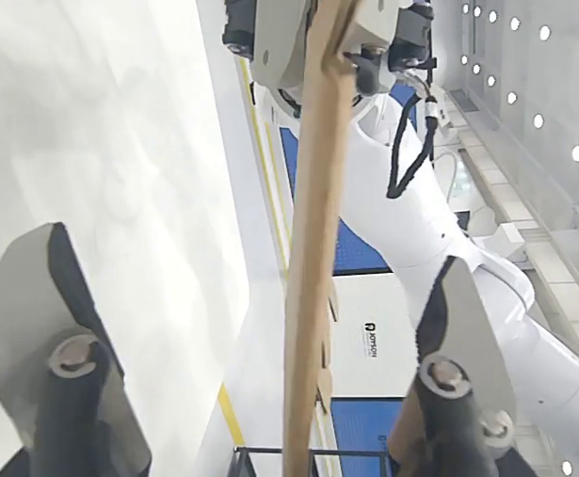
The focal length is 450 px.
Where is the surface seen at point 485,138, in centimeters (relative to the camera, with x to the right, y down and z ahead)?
(281.3, -143.2, 661.2)

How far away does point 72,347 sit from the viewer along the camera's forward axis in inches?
3.17

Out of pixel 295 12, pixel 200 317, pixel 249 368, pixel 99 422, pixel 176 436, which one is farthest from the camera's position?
pixel 249 368

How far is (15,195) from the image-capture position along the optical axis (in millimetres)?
259

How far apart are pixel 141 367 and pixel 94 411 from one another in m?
0.35

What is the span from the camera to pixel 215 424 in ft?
6.71

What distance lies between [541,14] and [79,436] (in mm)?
7022

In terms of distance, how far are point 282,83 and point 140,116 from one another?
30.3 cm

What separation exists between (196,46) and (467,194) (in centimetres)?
643.6

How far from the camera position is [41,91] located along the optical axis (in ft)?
0.94

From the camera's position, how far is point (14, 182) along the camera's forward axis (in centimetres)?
26.0

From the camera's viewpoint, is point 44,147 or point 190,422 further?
point 190,422

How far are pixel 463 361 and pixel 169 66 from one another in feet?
1.55

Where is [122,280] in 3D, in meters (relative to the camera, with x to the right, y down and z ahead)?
(-0.140, 0.036, 0.372)

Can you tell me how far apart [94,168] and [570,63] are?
20.823ft

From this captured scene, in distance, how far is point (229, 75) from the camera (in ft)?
9.30

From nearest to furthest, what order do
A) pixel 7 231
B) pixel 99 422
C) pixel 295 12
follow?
1. pixel 99 422
2. pixel 295 12
3. pixel 7 231

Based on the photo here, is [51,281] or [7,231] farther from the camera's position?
[7,231]

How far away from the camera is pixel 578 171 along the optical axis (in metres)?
5.44

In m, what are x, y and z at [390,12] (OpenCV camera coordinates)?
(0.034, -0.076, 0.155)

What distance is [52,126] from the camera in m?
0.30

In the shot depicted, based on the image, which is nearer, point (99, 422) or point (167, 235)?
point (99, 422)

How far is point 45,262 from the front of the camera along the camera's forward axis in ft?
0.30
